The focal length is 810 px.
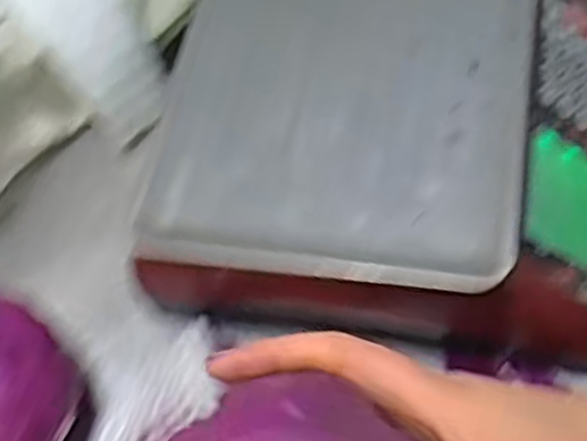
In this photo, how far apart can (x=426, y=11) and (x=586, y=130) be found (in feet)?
0.496

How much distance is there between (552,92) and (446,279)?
0.202 metres

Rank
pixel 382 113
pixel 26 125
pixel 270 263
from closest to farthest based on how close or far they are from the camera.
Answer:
1. pixel 270 263
2. pixel 382 113
3. pixel 26 125

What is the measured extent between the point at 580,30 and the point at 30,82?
43.1 centimetres

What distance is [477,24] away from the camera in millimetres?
574

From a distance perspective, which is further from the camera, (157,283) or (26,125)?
(26,125)

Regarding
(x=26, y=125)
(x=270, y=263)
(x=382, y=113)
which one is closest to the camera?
(x=270, y=263)

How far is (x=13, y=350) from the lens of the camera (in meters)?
0.525

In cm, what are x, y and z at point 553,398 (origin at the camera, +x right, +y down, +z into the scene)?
(9.2, 6.3, 28.0)

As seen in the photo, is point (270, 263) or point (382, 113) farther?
point (382, 113)

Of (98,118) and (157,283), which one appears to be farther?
(98,118)

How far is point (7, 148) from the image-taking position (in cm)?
67.4

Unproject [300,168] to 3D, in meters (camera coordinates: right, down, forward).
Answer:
(0.005, -0.034, 0.541)

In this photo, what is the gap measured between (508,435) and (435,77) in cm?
34.2

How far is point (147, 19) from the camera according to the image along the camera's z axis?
0.665m

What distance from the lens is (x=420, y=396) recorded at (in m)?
0.276

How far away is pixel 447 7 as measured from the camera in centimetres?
59.0

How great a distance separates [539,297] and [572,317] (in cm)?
3.0

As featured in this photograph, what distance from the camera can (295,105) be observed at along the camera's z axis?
1.849ft

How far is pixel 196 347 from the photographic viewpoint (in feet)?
1.742

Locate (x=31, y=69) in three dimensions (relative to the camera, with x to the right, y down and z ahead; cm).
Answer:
(-19.8, -11.4, 64.2)

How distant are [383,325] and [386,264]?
0.083 m

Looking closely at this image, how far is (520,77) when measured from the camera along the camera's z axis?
54.9cm
